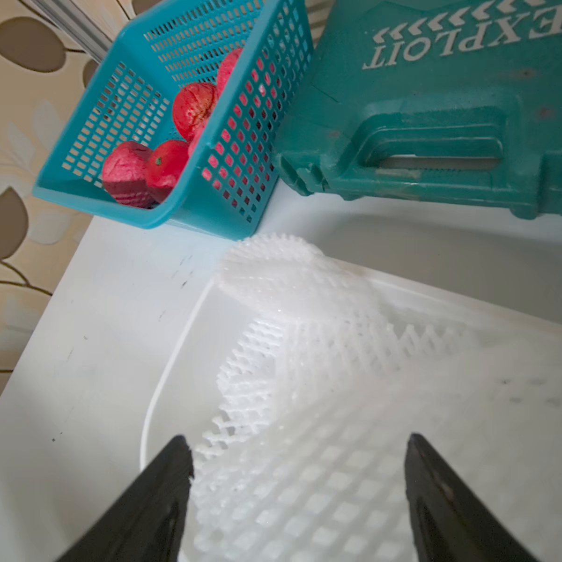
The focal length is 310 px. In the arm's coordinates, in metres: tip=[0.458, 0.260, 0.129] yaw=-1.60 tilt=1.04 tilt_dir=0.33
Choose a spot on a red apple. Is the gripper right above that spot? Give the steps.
Red apple: pixel (195, 100)
Where the gripper would land: (394, 453)
Offset right in the picture ≈ -0.154 m
Offset up in the picture ≈ 0.316 m
Picture right, in the arm's axes = (cos(yaw), sin(yaw)) = (cos(-1.60), sin(-1.60)) = (-0.029, -1.000)
Picture up, in the arm's axes = (-sin(yaw), cos(yaw)) = (1.000, -0.029)
Move = offset right × picture right + offset up × picture up = -0.154 × (-0.029, -1.000) + 0.316 × (1.000, -0.029) = (0.320, 0.145) m
New position = tip + move = (0.458, 0.260) + (0.320, 0.145) = (0.778, 0.405) m
Distance to move = √(0.320² + 0.145²) = 0.351 m
Lined up (within 0.02 m)? 0.351 ≥ 0.02, so no
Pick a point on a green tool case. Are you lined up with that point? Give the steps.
Green tool case: pixel (529, 106)
Where the gripper would land: (394, 453)
Offset right in the picture ≈ 0.101 m
Offset up in the picture ≈ 0.143 m
Picture right, in the arm's axes = (cos(yaw), sin(yaw)) = (cos(-1.60), sin(-1.60)) = (-0.029, -1.000)
Picture up, in the arm's axes = (-sin(yaw), cos(yaw)) = (1.000, -0.029)
Move = offset right × picture right + offset up × picture up = 0.101 × (-0.029, -1.000) + 0.143 × (1.000, -0.029) = (0.140, -0.105) m
New position = tip + move = (0.458, 0.260) + (0.140, -0.105) = (0.598, 0.155) m
Distance to move = √(0.140² + (-0.105)²) = 0.175 m
Lined up (within 0.02 m)? 0.175 ≥ 0.02, so no
